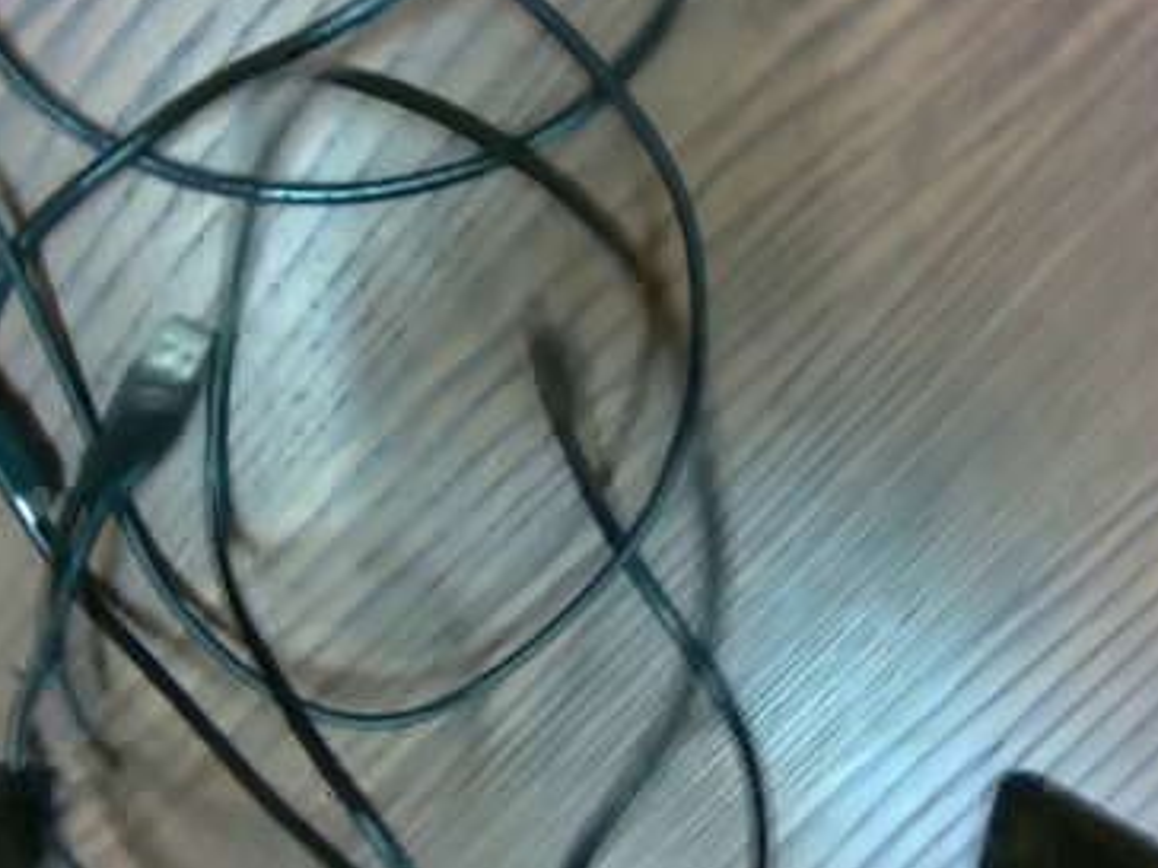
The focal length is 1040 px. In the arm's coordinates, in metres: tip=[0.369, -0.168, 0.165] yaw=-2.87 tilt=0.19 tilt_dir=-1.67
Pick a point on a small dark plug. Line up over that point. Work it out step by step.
Small dark plug: pixel (551, 370)
Spot straight below the gripper: (483, 411)
Offset right in the picture ~ 0.017 m
Offset up in the picture ~ 0.011 m
Picture right, in the arm's axes = (cos(yaw), sin(yaw)) = (cos(-2.87), sin(-2.87)) = (-0.963, -0.268)
Picture up, in the arm's axes = (-sin(yaw), cos(yaw)) = (0.268, -0.963)
Move = offset right * picture right + offset up * picture up = 0.017 * (-0.963, -0.268) + 0.011 * (0.268, -0.963) = (-0.013, -0.015) m
Goal = tip + move = (0.369, -0.168) + (-0.013, -0.015) = (0.356, -0.183) m
Distance to move = sqrt((-0.013)**2 + (-0.015)**2) = 0.01985 m
Already lined up (within 0.02 m)? 0.01985 < 0.02, so yes
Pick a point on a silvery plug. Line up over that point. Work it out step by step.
Silvery plug: pixel (163, 370)
Spot straight below the gripper: (483, 411)
Offset right in the picture ~ -0.079 m
Offset up in the picture ~ 0.012 m
Picture right, in the arm's axes = (cos(yaw), sin(yaw)) = (cos(-2.87), sin(-2.87)) = (-0.963, -0.268)
Picture up, in the arm's axes = (-sin(yaw), cos(yaw)) = (0.268, -0.963)
Move = offset right * picture right + offset up * picture up = -0.079 * (-0.963, -0.268) + 0.012 * (0.268, -0.963) = (0.079, 0.010) m
Goal = tip + move = (0.369, -0.168) + (0.079, 0.010) = (0.448, -0.158) m
Distance to move = sqrt(0.079**2 + 0.010**2) = 0.080 m
Already lined up (within 0.02 m)? 0.080 >= 0.02, so no
